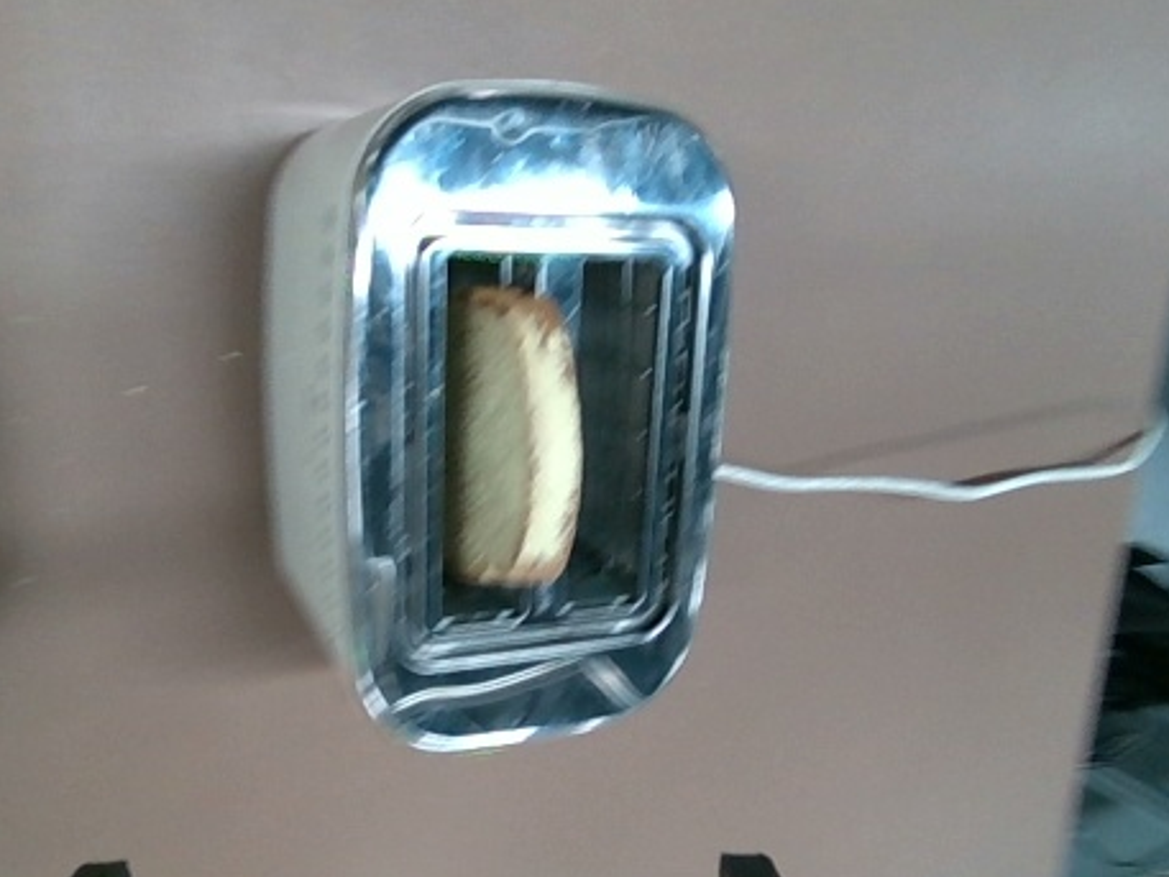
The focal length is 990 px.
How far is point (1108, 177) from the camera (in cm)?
67.2
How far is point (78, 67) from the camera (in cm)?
43.6
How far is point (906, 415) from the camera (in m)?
0.666
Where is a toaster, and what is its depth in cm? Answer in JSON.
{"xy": [581, 198], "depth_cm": 34.6}
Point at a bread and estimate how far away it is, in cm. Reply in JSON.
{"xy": [515, 446], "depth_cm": 33.7}
